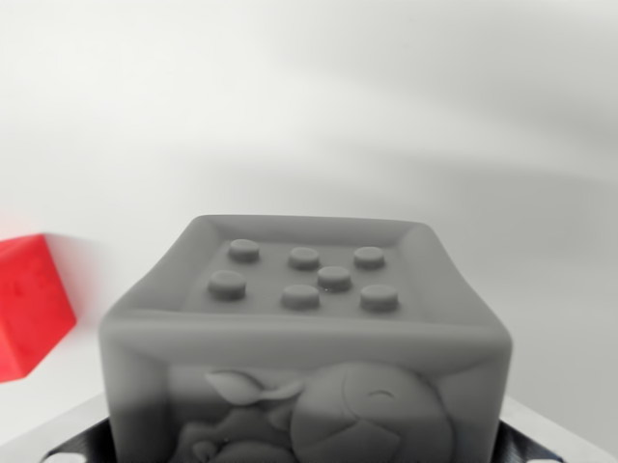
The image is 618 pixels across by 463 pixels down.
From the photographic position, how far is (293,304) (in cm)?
7.6

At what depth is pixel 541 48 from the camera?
0.227 m

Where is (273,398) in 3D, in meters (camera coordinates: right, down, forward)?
(-0.006, 0.024, 0.072)

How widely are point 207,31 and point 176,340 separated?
192 millimetres

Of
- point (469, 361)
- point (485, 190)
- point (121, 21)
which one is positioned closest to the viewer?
point (469, 361)

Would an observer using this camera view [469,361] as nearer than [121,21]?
Yes

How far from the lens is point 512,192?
0.804 feet

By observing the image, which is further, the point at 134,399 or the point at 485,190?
the point at 485,190

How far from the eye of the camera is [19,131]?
0.777ft

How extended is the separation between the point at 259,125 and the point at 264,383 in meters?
0.182

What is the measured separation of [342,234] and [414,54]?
0.155m

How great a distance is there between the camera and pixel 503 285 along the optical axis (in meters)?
0.259

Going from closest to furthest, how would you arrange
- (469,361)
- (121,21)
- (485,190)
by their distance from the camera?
(469,361) → (121,21) → (485,190)

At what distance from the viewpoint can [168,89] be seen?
23.2 cm

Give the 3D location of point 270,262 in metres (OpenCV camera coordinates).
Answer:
(-0.009, 0.006, 0.092)

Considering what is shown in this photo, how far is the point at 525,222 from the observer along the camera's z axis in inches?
9.82

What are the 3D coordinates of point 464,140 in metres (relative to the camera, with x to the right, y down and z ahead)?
(0.072, -0.045, 0.238)

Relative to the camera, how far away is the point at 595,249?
0.253m

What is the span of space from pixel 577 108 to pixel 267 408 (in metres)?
0.225

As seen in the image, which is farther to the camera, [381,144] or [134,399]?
[381,144]

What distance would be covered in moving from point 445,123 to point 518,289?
0.096m

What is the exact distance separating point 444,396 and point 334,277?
0.025 m

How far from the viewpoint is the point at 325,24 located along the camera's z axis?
224 millimetres
